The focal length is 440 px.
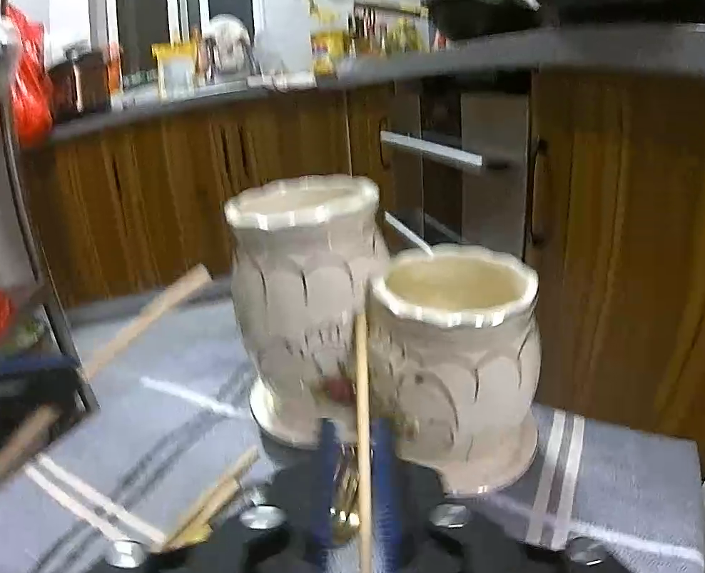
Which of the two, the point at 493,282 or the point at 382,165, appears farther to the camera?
the point at 382,165

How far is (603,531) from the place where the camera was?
0.605 ft

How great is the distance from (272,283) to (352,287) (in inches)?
1.52

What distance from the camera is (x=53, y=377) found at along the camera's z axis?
14.0 cm

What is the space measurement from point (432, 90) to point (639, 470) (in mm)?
816

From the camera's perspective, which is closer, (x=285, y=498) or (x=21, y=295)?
(x=285, y=498)

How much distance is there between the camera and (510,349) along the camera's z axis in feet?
0.605

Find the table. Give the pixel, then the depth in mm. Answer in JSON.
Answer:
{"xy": [606, 487], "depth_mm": 211}

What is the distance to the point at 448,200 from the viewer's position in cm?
84.5

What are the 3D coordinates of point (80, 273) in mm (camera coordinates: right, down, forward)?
(-1049, -71, 1468)

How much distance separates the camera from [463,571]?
0.062 meters

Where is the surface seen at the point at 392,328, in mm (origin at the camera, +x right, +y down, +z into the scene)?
(18, 19, 196)

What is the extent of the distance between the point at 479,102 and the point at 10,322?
864 mm

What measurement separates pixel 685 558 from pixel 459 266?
0.707ft

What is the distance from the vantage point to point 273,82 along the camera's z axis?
4.476ft

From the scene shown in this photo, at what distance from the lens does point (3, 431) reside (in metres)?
0.121

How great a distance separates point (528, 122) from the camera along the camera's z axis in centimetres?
54.3

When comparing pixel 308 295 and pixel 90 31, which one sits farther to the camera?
pixel 90 31
